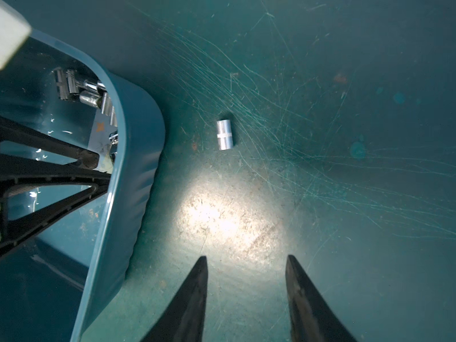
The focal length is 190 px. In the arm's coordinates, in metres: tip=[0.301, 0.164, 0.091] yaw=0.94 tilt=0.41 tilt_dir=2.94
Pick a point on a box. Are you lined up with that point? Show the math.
Box: pixel (134, 165)
Spot straight below the gripper: (258, 217)
Error right in the picture ≈ -0.083 m
Error up in the picture ≈ 0.046 m
Picture right, in the arm's axes = (cos(yaw), sin(yaw)) = (cos(0.94), sin(0.94)) = (0.590, 0.808)
Picture up, in the arm's axes = (-sin(yaw), cos(yaw)) = (-0.808, 0.590)
Move = error right × picture right + error up × picture up = -0.083 × (0.590, 0.808) + 0.046 × (-0.808, 0.590) = (-0.086, -0.040) m
New position = tip + move = (0.301, 0.164) + (-0.086, -0.040) = (0.215, 0.124) m
Length of the move = √((-0.086)² + (-0.040)²) = 0.095 m
Lined up (within 0.02 m)? 0.095 ≥ 0.02, so no
